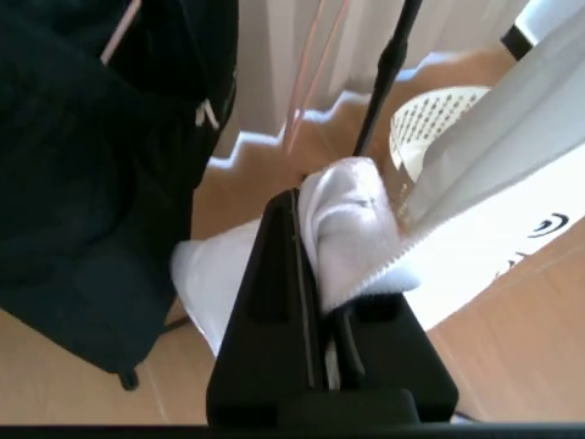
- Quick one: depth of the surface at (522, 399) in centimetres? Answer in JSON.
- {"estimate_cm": 112.7}
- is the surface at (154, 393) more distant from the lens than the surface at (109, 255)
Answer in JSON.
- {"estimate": true}
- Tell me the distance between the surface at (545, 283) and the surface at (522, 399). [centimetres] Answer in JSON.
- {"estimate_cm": 35.7}
